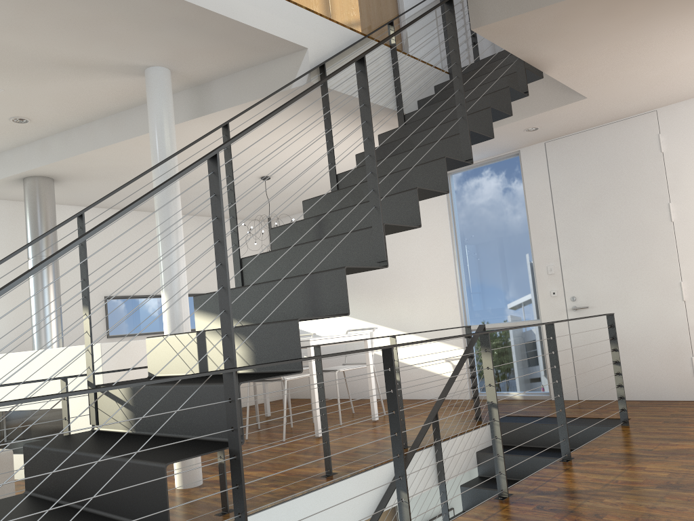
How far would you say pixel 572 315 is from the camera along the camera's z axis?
5.00 m

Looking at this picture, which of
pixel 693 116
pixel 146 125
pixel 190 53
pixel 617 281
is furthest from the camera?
pixel 617 281

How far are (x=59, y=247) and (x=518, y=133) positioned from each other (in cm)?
422

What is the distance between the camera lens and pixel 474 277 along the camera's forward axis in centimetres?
569

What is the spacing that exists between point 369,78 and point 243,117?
2.77 ft

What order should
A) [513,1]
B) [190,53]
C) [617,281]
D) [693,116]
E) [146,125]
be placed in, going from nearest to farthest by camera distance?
[513,1]
[190,53]
[146,125]
[693,116]
[617,281]

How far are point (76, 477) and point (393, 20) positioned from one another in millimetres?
3448

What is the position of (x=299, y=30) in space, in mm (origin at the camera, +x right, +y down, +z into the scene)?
(-269, -1403, 3429)

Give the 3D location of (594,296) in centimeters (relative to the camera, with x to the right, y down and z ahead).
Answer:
(201, 16, 488)

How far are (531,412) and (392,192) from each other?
256cm

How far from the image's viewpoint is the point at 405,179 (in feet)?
9.20

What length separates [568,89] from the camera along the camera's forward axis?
14.0 ft

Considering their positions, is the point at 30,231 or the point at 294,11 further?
the point at 30,231

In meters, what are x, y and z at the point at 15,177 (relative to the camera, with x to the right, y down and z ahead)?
(-2.58, -0.77, 4.66)

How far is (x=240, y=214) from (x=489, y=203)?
2884 millimetres

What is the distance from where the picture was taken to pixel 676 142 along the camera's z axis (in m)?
4.47

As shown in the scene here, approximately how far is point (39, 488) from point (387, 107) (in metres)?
2.97

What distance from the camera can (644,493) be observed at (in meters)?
2.44

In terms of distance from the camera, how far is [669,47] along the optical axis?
11.4 feet

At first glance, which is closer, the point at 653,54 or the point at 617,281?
the point at 653,54

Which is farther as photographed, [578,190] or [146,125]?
[578,190]

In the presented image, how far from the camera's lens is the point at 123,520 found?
161 cm

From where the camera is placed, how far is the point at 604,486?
2588mm
